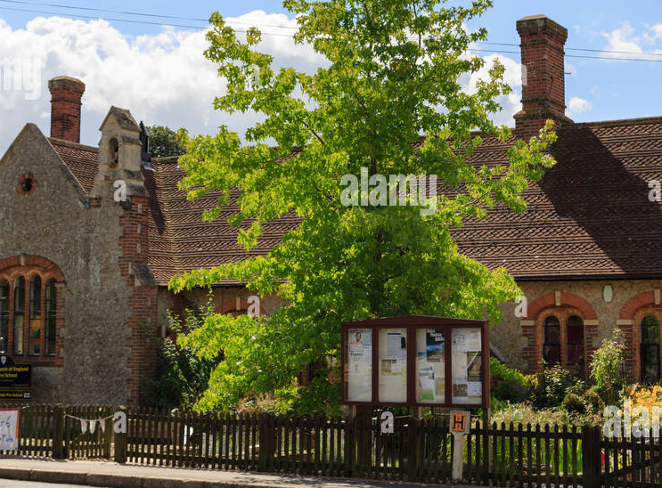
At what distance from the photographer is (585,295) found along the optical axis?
2272 centimetres

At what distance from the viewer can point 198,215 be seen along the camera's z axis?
99.6 feet

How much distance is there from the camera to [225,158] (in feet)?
56.4

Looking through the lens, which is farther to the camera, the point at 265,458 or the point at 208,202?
the point at 208,202

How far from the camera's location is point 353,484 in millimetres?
15511

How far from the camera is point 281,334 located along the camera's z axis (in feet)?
56.2

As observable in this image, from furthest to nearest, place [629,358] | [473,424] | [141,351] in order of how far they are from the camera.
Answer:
[141,351]
[629,358]
[473,424]

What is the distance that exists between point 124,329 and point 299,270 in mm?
9888

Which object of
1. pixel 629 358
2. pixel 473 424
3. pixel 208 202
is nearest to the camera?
pixel 473 424

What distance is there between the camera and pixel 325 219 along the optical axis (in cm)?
1717

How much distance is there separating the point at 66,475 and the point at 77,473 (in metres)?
0.26

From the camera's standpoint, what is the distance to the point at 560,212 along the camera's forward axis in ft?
82.1

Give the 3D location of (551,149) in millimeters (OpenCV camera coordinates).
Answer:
(5949, -2557, 27499)

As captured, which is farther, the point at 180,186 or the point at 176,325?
the point at 176,325

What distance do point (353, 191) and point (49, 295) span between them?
13588 millimetres

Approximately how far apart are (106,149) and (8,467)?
420 inches

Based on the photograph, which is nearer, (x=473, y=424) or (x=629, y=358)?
(x=473, y=424)

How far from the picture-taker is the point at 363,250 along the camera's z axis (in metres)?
17.0

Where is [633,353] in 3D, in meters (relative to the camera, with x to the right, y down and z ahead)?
(6.50, 2.37, 21.92)

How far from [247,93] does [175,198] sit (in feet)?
48.0

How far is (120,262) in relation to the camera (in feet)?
86.3

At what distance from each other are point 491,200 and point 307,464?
5542 mm

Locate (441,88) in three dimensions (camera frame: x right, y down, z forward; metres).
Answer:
(1.85, -2.60, 17.15)
